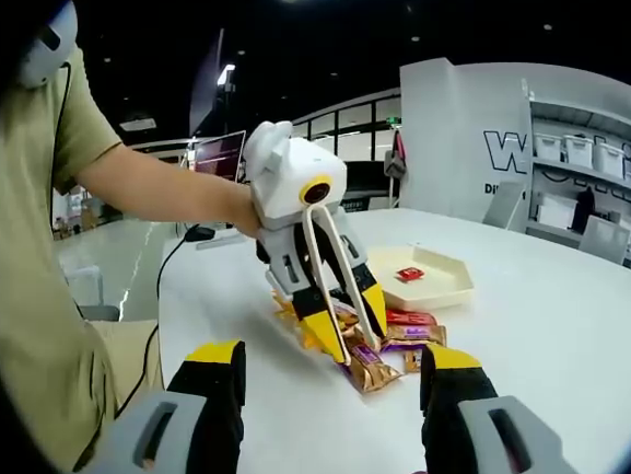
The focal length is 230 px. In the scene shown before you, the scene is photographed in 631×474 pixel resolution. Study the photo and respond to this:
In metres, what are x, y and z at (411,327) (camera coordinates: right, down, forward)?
(0.102, 0.097, 0.217)

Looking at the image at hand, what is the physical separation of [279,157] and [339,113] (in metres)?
4.559

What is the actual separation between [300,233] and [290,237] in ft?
0.033

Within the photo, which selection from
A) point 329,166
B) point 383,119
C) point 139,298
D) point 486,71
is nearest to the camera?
point 329,166

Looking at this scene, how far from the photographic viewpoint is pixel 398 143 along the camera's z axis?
8.291 ft

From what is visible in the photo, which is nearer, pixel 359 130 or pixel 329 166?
pixel 329 166

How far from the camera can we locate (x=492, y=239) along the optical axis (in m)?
0.624

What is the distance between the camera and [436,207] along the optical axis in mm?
2461

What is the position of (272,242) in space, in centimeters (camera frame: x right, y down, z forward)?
(-3.7, 0.5, 19.6)

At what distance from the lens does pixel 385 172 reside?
104.39 inches

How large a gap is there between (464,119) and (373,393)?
9.602 ft

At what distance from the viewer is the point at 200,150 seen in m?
1.031

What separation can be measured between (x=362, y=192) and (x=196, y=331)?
2634 mm

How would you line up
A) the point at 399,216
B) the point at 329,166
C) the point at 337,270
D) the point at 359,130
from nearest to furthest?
the point at 329,166 < the point at 337,270 < the point at 399,216 < the point at 359,130

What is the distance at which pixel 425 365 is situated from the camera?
0.087 metres

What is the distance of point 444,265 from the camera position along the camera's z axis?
37.4 cm

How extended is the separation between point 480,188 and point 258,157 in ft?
9.010

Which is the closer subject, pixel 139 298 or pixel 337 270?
pixel 337 270

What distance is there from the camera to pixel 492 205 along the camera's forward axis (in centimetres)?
133.8

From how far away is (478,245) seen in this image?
553 mm

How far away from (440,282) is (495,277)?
14.8 cm

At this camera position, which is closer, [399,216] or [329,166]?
[329,166]

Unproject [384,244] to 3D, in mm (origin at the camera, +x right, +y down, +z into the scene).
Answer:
(175, 19, 569)
